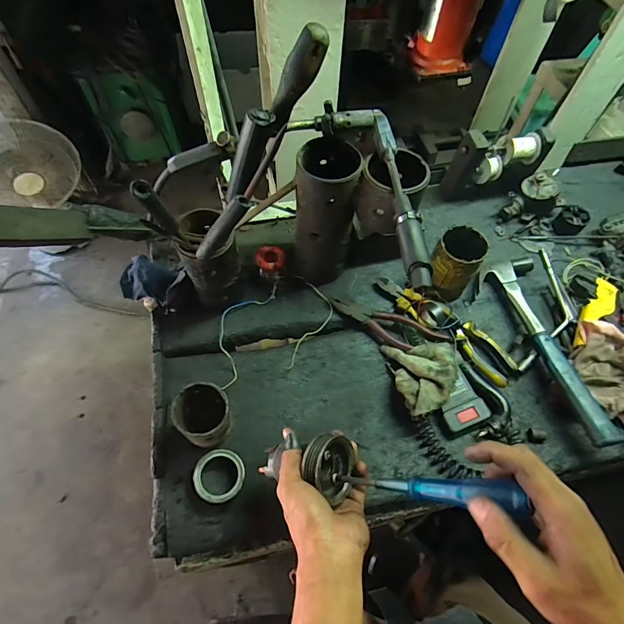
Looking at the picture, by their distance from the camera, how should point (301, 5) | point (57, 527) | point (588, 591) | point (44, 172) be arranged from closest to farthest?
point (588, 591) → point (301, 5) → point (57, 527) → point (44, 172)

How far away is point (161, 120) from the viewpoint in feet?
6.279

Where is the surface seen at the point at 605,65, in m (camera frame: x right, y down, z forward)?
(0.624, -0.525, 0.814)

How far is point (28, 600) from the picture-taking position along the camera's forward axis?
1122 mm

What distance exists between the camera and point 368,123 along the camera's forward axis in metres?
0.513

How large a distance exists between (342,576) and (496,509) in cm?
14.5

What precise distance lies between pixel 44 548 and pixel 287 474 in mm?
1256

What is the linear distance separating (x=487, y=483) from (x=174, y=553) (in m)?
0.394

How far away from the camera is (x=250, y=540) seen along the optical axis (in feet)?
1.719

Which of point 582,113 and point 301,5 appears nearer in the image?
point 301,5

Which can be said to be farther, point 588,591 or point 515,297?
point 515,297

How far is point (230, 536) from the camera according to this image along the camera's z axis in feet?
1.679

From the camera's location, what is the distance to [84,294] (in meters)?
1.786

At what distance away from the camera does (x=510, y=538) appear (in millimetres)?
285

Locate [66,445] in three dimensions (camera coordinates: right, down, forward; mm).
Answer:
(-846, 460, 1316)

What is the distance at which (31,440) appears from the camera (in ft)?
4.535

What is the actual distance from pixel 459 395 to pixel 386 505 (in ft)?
0.637

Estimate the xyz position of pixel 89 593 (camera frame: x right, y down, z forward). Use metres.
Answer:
(-0.678, 0.860, 1.166)

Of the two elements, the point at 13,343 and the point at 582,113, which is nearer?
the point at 582,113

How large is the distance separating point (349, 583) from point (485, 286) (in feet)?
1.788

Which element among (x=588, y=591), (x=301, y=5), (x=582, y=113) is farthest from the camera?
(x=582, y=113)

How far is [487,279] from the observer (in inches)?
27.42

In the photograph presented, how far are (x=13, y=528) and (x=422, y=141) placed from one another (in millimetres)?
1831
